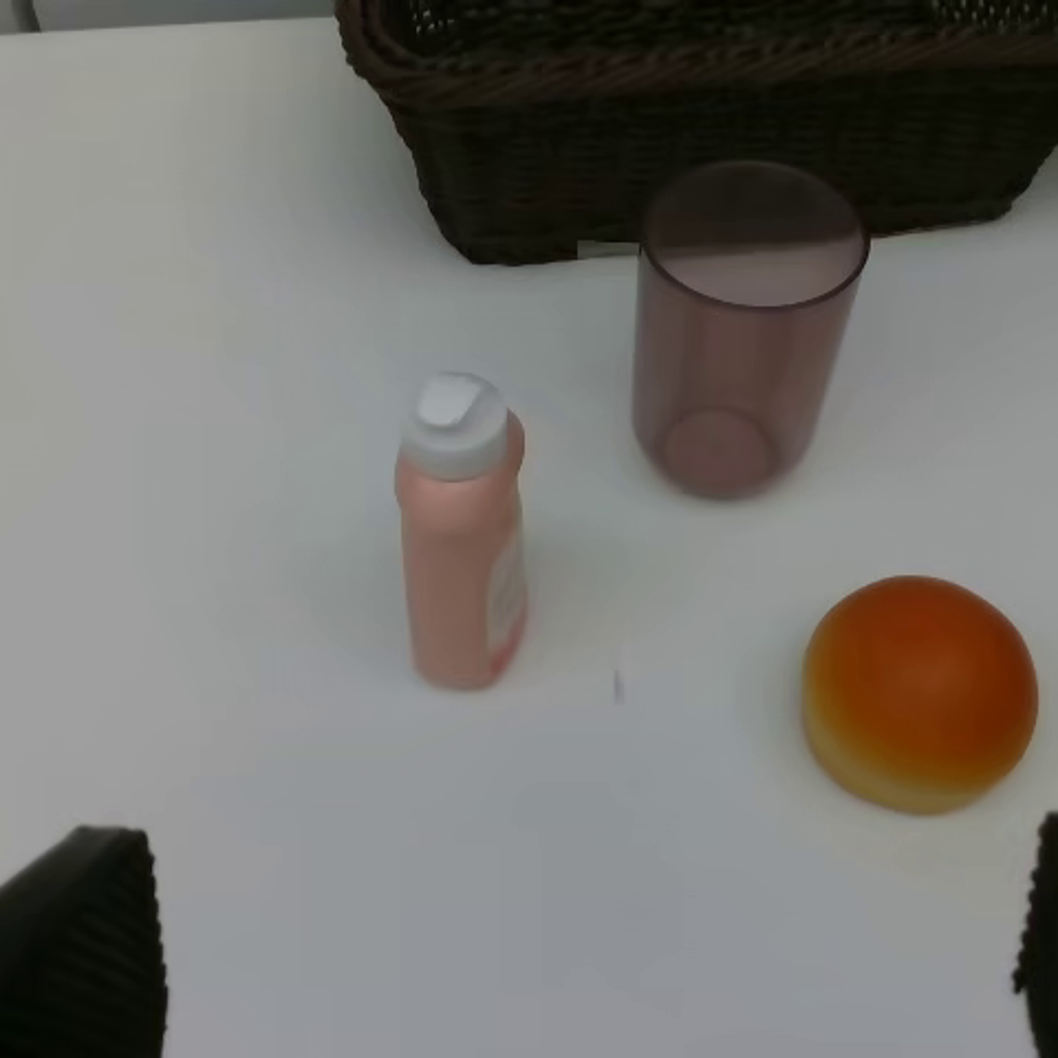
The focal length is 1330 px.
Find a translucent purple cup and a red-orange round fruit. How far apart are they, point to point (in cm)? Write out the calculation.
Translucent purple cup: at (750, 331), depth ≈ 38.5 cm
Red-orange round fruit: at (920, 691), depth ≈ 36.9 cm
Offset across the image ≈ 11.1 cm
Depth offset = 38.5 - 36.9 = 1.6 cm
Total distance = √(offset across the image² + depth offset²) = √(11.1² + 1.6²) = 11.2 cm
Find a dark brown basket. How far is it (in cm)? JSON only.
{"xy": [717, 133], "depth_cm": 48.3}
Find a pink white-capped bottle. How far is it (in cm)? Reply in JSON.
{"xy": [463, 541], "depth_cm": 35.2}
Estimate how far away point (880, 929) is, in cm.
37.7
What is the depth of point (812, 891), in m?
0.38
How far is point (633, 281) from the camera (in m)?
0.53
